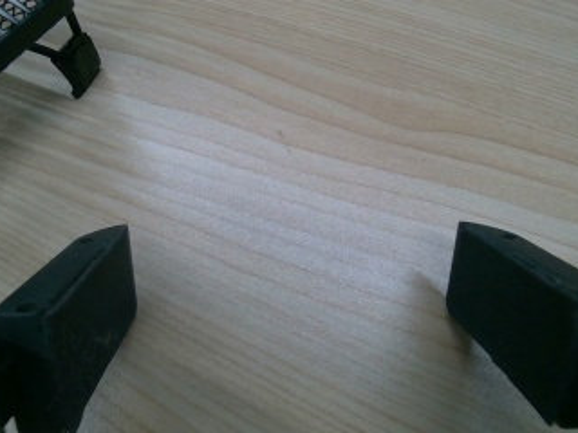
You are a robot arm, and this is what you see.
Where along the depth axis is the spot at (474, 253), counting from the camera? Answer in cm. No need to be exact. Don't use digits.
eight centimetres
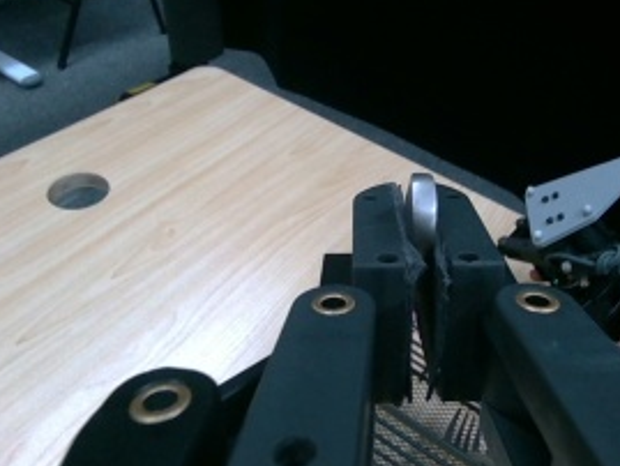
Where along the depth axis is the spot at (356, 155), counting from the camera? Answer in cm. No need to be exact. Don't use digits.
fifty-four centimetres
